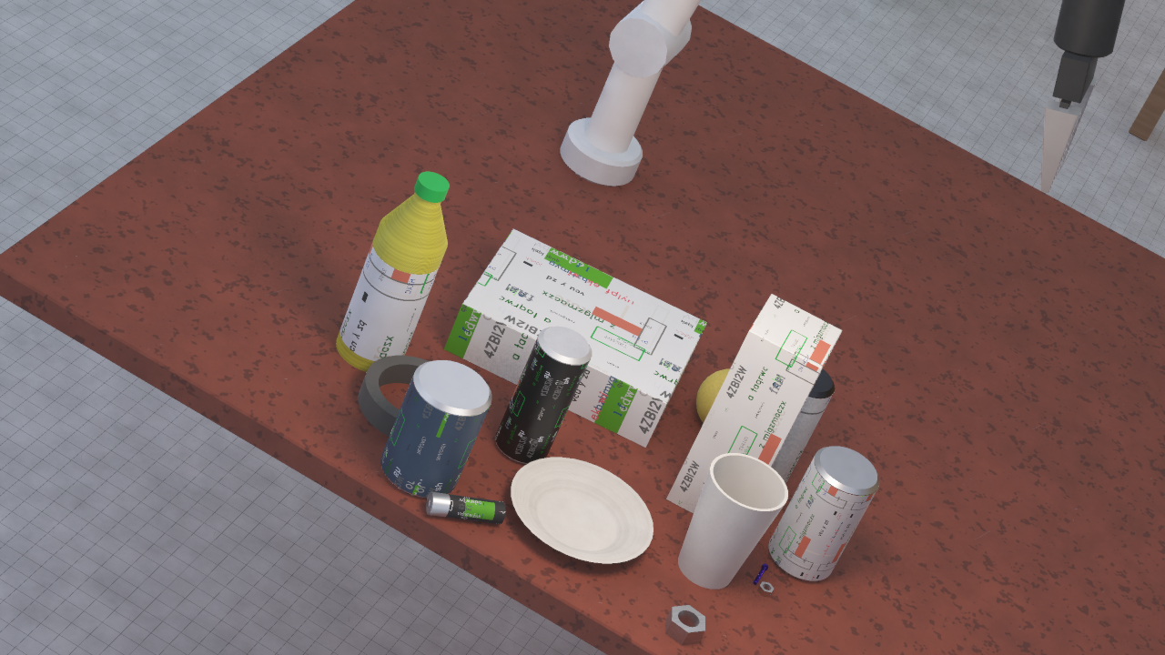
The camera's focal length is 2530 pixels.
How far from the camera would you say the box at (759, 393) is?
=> It's about 2.33 m away.
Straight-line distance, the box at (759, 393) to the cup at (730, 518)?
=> It's about 0.13 m.
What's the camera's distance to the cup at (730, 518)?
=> Looks like 2.28 m.
